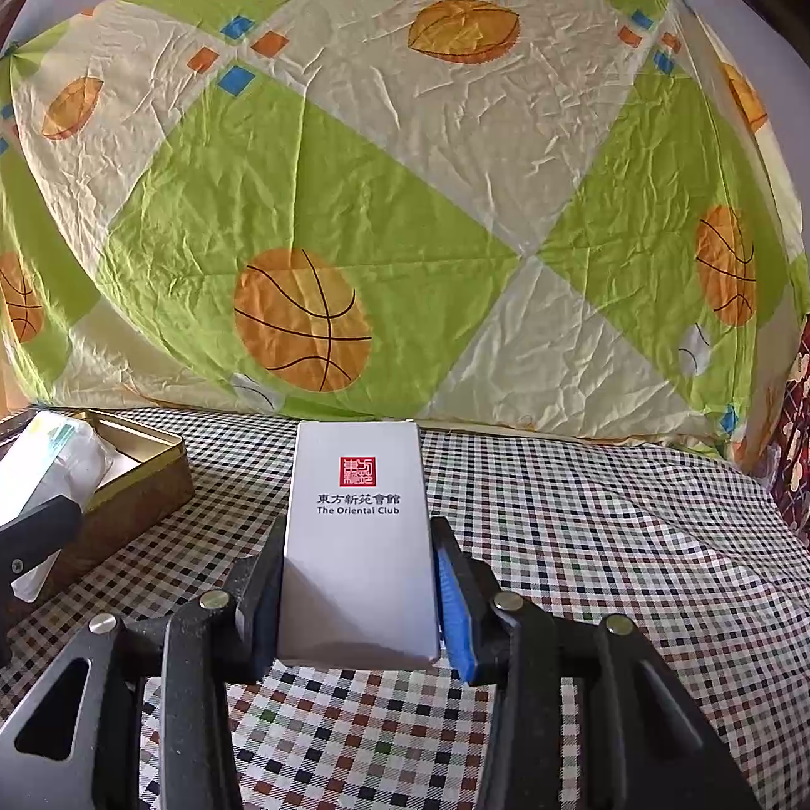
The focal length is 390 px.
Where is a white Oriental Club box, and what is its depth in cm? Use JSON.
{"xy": [358, 602], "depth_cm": 9.0}
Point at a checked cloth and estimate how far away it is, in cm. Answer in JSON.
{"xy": [671, 539], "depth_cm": 23.6}
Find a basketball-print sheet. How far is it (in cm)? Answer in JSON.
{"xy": [511, 212], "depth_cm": 32.8}
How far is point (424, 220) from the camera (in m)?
0.345
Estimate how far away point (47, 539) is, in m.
0.099
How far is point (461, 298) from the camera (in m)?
0.370
